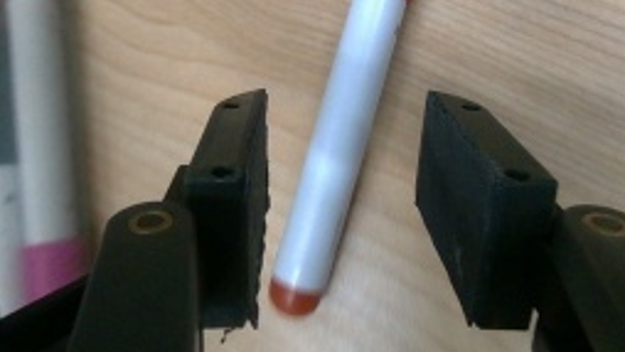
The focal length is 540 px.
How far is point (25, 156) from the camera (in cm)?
16.4
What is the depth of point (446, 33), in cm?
14.7
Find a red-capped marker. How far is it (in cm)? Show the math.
Location: (350, 102)
Edge pixels: (335, 60), (384, 75)
Size in the image = sqrt((384 - 335)^2 + (75 - 60)^2) = 51 px
Physical size: about 1.3 cm
Depth = focal length * physical size / size in the image = 540 * 1.3 / 51 = 13.8 cm
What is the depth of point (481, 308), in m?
0.078
